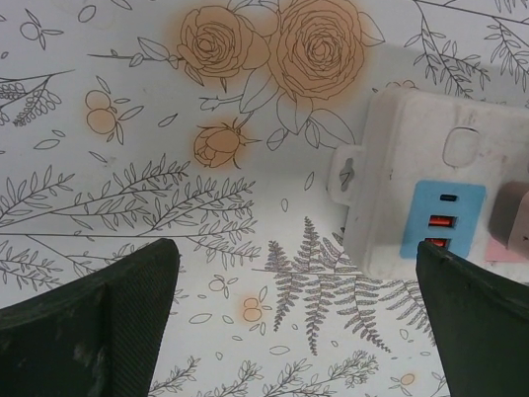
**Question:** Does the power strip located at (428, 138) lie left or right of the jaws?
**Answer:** Right.

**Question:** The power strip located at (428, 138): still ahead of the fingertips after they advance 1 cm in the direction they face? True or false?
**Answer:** True.

